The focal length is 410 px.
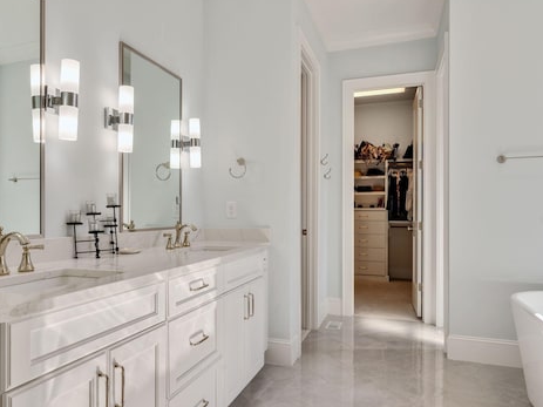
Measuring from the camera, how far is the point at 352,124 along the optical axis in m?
4.51

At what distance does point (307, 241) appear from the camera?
3.90m

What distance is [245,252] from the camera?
95.2 inches

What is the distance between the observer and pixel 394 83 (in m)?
4.32

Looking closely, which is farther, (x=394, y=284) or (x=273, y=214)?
(x=394, y=284)

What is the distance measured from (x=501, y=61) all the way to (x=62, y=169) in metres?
3.09

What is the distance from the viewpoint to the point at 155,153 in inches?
98.6

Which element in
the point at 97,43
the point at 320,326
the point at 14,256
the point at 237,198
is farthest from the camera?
the point at 320,326

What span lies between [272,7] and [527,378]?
9.47 ft

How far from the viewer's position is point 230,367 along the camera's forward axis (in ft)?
7.04

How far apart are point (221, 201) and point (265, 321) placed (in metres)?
0.95

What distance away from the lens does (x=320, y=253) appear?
4.12m

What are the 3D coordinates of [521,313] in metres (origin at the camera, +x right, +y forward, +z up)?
(1.42, 2.48, -0.63)

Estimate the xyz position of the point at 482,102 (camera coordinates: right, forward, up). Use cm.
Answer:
(155, 323, 74)

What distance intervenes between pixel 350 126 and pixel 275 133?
5.56 ft

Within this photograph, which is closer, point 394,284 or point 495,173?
point 495,173

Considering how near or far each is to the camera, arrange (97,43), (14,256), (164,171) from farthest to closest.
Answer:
(164,171) → (97,43) → (14,256)

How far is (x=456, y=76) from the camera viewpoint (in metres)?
3.29

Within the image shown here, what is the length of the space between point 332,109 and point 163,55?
231cm

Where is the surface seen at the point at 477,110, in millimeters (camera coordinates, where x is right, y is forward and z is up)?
(1520, 3234, 684)

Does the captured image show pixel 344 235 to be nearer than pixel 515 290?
No

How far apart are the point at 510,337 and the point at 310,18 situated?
3051 mm

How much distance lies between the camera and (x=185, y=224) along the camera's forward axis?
106 inches
